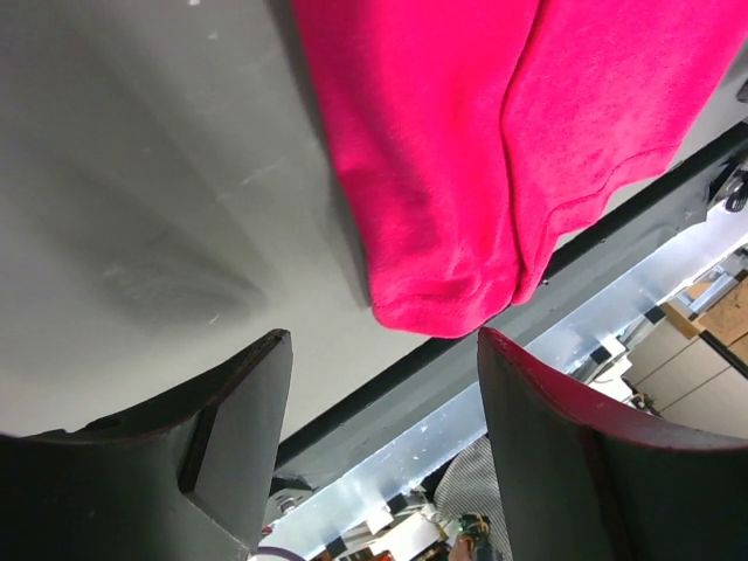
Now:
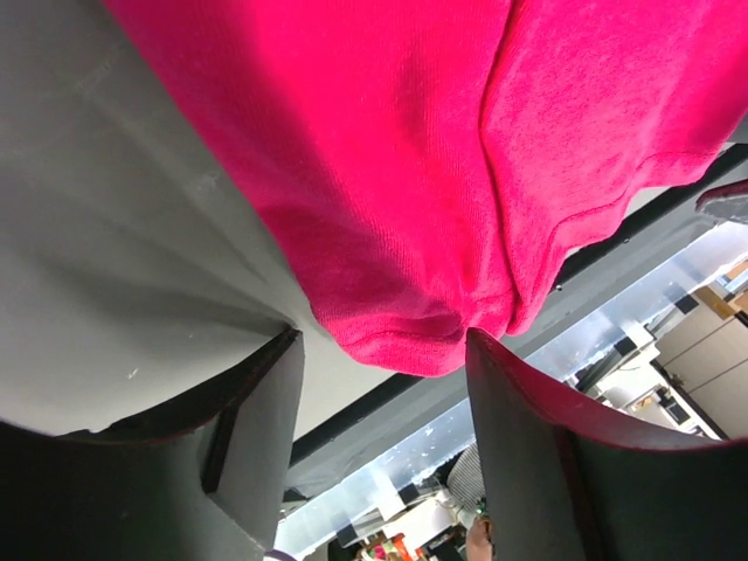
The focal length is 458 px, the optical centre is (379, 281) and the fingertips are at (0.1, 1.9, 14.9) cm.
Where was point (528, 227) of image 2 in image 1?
[531, 208]
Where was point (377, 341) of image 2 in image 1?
[406, 304]
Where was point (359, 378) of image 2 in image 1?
[373, 354]
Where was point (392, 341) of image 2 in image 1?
[419, 304]
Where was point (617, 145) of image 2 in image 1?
[599, 142]
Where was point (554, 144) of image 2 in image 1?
[552, 138]
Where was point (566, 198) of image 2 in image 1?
[559, 187]
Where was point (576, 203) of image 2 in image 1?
[567, 193]
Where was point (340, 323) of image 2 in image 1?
[388, 276]
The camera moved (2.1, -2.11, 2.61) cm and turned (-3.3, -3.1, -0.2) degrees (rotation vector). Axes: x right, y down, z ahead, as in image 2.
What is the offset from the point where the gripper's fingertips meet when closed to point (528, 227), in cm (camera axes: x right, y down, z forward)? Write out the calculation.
Same point in image 1: (531, 208)
Lens distortion: small
Without the rotation = (531, 208) rotated by (3.3, 3.1, 0.2) degrees = (561, 180)
Parallax in y = 180 - 227 = -47 px
Pixels from centre = 180 - 281 = -101 px
Depth = (focal length * move down - pixels from centre * move ahead) / parallax = (458 * (-2.11) - (-101) * 2.61) / (-47) = (-966.38 - (-263.61)) / (-47) = -702.77 / (-47) = 15.0 cm
Right of the camera = (x - centre x) * depth / focal length = (528 - 379) * 15.0 / 458 = 4.9 cm
Down from the camera = (y - centre y) * depth / focal length = (227 - 281) * 15.0 / 458 = -1.8 cm
Offset = (right, down, depth) - fingertips = (4.9, -1.8, 15.0) - (0.1, 1.9, 14.9) = (4.8, -3.7, 0.1) cm
Between the fingers? no
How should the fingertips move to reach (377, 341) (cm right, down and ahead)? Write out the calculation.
Same point in image 1: (406, 304)
Lens distortion: small
Without the rotation = (406, 304) rotated by (3.3, 3.1, 0.2) degrees = (431, 278)
Parallax in y = 278 - 341 = -63 px
Pixels from centre = 278 - 281 = -3 px
Depth = (focal length * move down - pixels from centre * move ahead) / parallax = (458 * (-2.11) - (-3) * 2.61) / (-63) = (-966.38 - (-7.83)) / (-63) = -958.55 / (-63) = 15.2 cm
Right of the camera = (x - centre x) * depth / focal length = (377 - 379) * 15.2 / 458 = -0.1 cm
Down from the camera = (y - centre y) * depth / focal length = (341 - 281) * 15.2 / 458 = 2.0 cm
Offset = (right, down, depth) - fingertips = (-0.1, 2.0, 15.2) - (0.1, 1.9, 14.9) = (-0.2, 0.1, 0.3) cm
Between the fingers? yes
